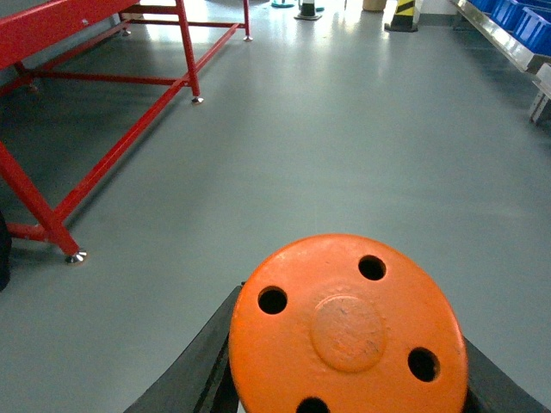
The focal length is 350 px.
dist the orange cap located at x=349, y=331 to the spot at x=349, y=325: 1 millimetre
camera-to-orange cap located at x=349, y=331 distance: 65 millimetres
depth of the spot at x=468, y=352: 70 millimetres
